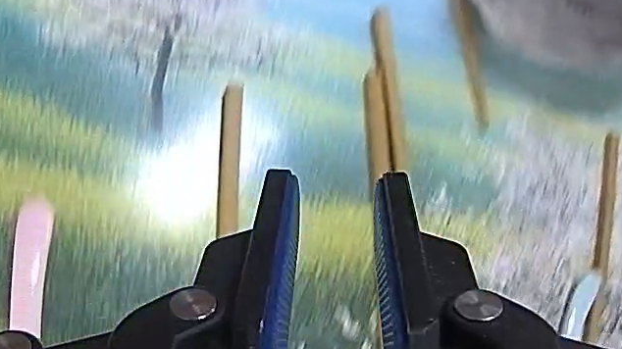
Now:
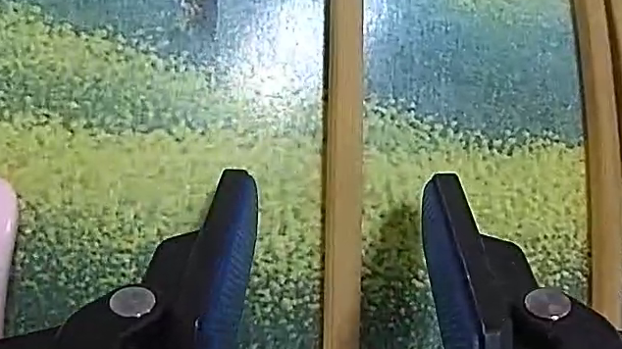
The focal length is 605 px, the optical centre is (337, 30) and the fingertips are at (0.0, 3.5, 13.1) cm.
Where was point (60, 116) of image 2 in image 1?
[76, 173]
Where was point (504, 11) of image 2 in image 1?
[326, 127]
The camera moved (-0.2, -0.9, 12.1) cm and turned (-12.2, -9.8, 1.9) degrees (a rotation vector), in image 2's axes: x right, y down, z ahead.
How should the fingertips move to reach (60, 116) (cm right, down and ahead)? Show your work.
Match in image 1: (76, 173)
Lens distortion: too large to triangulate
Estimated depth ~ 12.3 cm
Right of the camera ~ -6.1 cm
Down from the camera ~ 1.9 cm
Offset = (right, down, depth) - fingertips = (-6.1, 1.9, 12.3) - (0.0, 3.5, 13.1) = (-6.1, -1.6, -0.8) cm
Between the fingers? no
